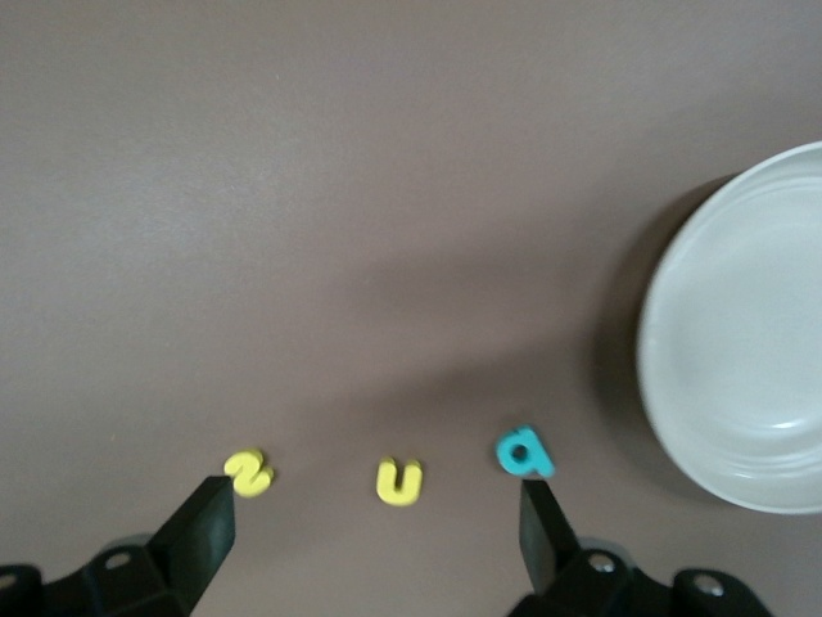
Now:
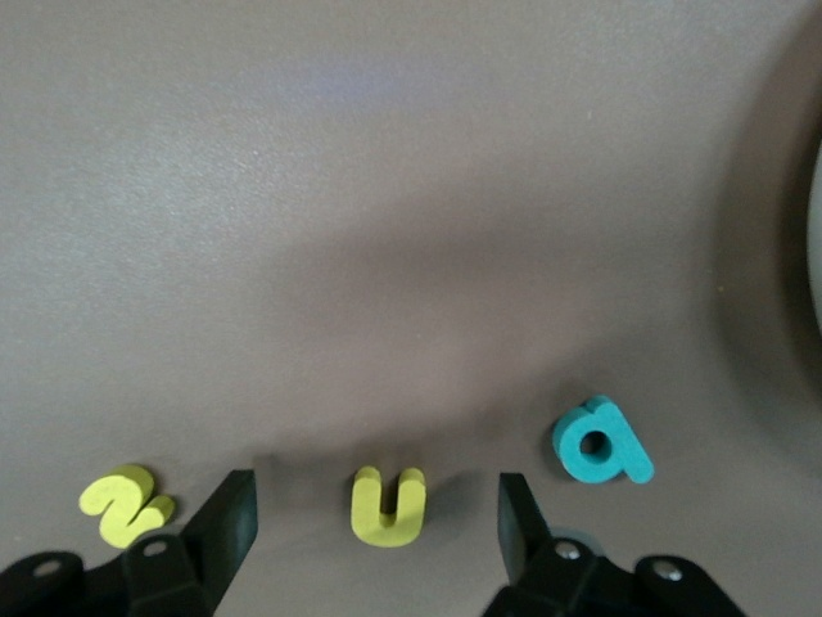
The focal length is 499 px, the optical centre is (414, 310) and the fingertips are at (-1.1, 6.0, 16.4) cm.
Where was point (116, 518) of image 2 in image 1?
[243, 478]
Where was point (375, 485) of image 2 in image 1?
[392, 467]
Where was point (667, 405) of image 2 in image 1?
[563, 432]
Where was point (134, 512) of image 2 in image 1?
[253, 475]
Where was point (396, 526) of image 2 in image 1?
[404, 492]
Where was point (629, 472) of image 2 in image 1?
[538, 469]
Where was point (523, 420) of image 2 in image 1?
[479, 435]
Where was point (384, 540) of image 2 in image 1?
[396, 499]
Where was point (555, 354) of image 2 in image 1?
[499, 398]
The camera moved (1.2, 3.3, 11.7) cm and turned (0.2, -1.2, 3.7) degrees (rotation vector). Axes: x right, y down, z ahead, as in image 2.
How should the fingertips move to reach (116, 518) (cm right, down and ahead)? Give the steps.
Same point in image 1: (243, 478)
Lens distortion: small
Corrected for the turn = (243, 478) rotated by (-0.2, 1.2, -3.7) degrees = (266, 489)
Disparity in x = 266 - 116 = 150 px
Pixels from centre = 266 - 414 = -148 px
Depth = (focal length * move right - pixels from centre * move ahead) / disparity = (499 * 1.2 - (-148) * 11.7) / 150 = (598.8 - (-1731.6)) / 150 = 2330.4 / 150 = 15.5 cm
Right of the camera ~ -9.4 cm
Down from the camera ~ 6.6 cm
Offset = (right, down, depth) - fingertips = (-9.4, 6.6, 15.5) - (-1.1, 6.0, 16.4) = (-8.3, 0.6, -0.9) cm
Between the fingers? no
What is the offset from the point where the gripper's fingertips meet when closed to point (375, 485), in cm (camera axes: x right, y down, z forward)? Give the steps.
Same point in image 1: (392, 467)
Lens distortion: small
Corrected for the turn = (392, 467) rotated by (-0.2, 1.2, -3.7) degrees = (413, 470)
Disparity in x = 413 - 375 = 38 px
Pixels from centre = 413 - 414 = -1 px
Depth = (focal length * move right - pixels from centre * move ahead) / disparity = (499 * 1.2 - (-1) * 11.7) / 38 = (598.8 - (-11.7)) / 38 = 610.5 / 38 = 16.1 cm
Right of the camera = (x - centre x) * depth / focal length = (375 - 414) * 16.1 / 499 = -1.3 cm
Down from the camera = (y - centre y) * depth / focal length = (485 - 310) * 16.1 / 499 = 5.6 cm
Offset = (right, down, depth) - fingertips = (-1.3, 5.6, 16.1) - (-1.1, 6.0, 16.4) = (-0.2, -0.4, -0.3) cm
Between the fingers? yes
